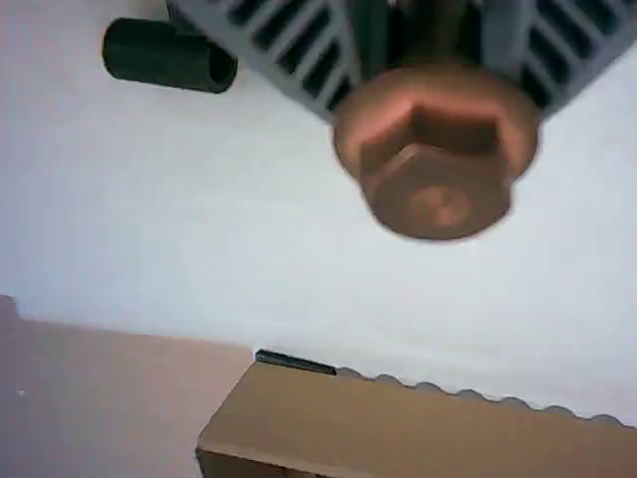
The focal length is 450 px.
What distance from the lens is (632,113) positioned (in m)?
0.09

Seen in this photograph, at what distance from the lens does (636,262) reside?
0.10m

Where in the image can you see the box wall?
[417,428]

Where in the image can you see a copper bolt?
(434, 163)
